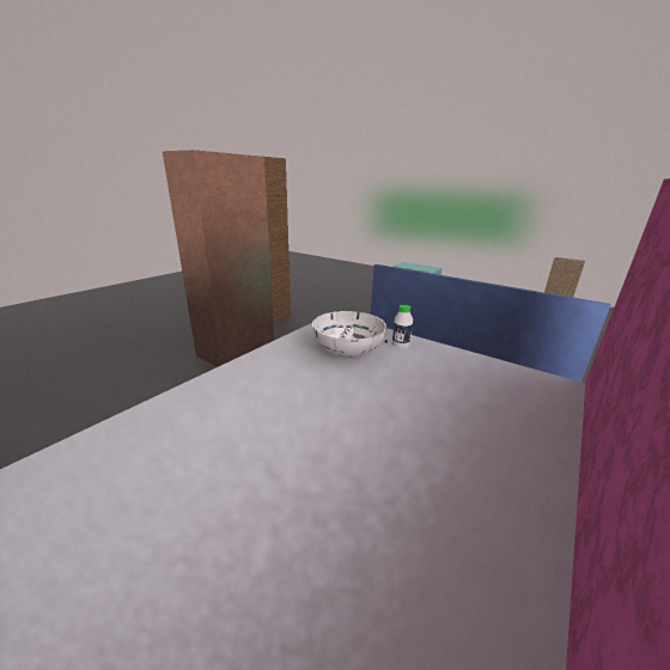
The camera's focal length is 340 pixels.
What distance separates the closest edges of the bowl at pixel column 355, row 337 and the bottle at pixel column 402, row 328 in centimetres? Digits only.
4.1
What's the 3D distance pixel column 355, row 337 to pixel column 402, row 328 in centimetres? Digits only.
13.3
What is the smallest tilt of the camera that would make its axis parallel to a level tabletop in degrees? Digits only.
24
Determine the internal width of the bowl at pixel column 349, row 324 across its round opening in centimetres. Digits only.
18.8
